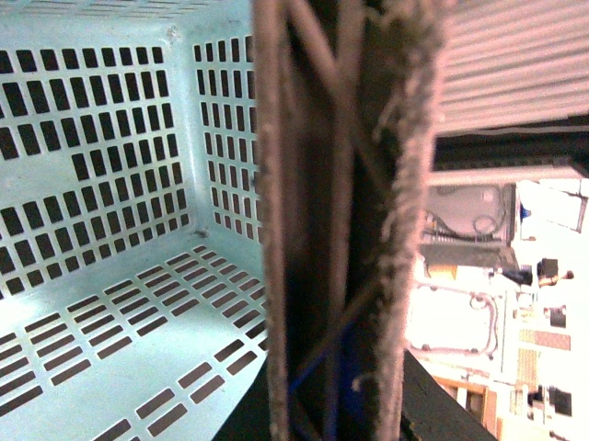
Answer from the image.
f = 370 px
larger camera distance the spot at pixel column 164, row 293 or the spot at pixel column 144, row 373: The spot at pixel column 164, row 293.
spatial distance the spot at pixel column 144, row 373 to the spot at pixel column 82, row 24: 25.0 cm.
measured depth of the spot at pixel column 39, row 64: 24.8 cm.
